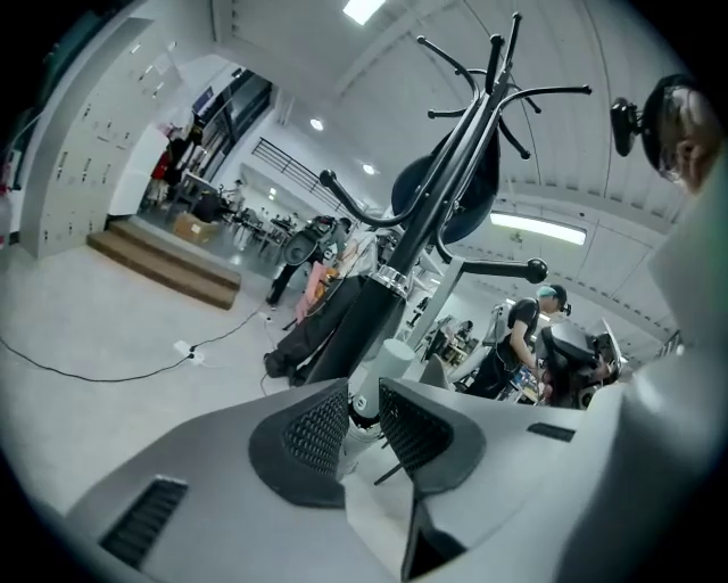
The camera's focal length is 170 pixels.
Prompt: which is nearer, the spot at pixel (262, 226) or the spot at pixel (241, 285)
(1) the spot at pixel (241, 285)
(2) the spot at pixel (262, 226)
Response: 1

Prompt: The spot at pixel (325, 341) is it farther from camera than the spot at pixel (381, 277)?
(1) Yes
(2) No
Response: 1

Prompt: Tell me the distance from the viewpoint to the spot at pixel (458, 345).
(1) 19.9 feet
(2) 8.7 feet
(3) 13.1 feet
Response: 3

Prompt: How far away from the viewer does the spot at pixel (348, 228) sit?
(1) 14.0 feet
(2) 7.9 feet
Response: 2

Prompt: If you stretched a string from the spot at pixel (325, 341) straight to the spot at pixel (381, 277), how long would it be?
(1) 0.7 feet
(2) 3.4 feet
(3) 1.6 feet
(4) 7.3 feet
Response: 2

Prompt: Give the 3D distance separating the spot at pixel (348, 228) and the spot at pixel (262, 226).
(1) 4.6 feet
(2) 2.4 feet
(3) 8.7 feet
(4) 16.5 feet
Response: 3

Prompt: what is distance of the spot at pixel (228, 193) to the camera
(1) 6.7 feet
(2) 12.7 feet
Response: 2

